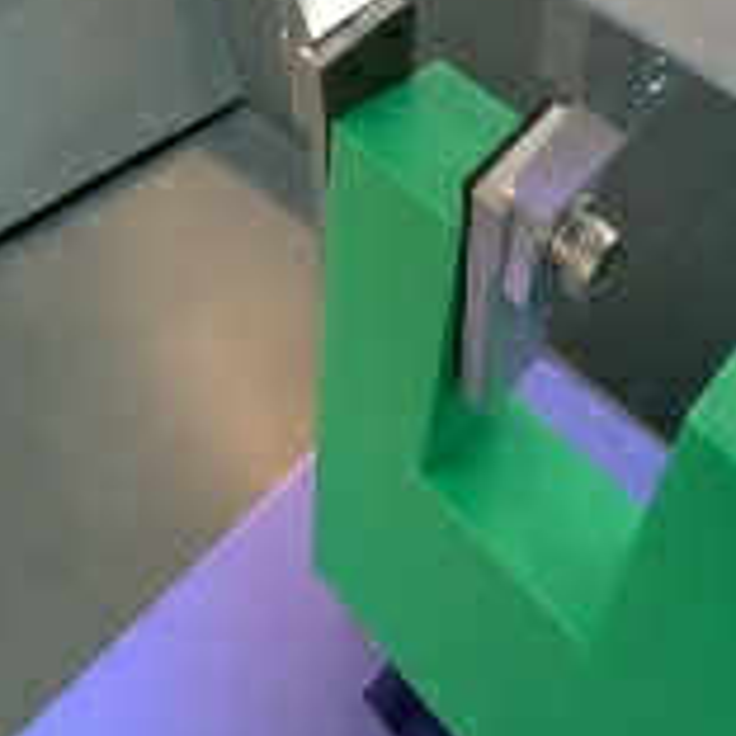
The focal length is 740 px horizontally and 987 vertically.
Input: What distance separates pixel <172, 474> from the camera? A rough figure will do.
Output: 32 centimeters
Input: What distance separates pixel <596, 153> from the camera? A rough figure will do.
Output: 11 centimeters
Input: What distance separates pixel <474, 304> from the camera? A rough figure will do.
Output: 13 centimeters
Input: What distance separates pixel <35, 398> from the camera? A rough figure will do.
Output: 35 centimeters
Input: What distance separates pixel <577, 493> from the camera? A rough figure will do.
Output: 15 centimeters
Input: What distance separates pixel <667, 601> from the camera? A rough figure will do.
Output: 11 centimeters
